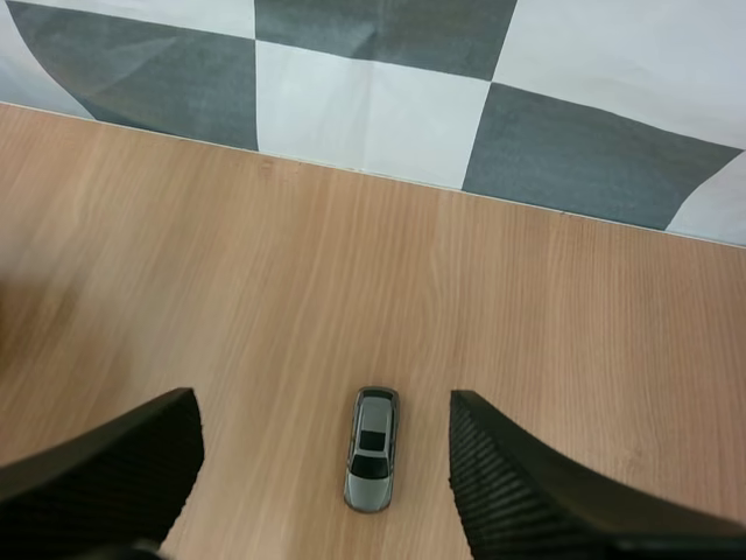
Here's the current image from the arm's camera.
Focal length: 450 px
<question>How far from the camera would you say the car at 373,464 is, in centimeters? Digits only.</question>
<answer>24.3</answer>
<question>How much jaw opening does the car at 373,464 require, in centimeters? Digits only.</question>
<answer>2.5</answer>
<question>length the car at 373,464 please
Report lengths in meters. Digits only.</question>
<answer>0.066</answer>
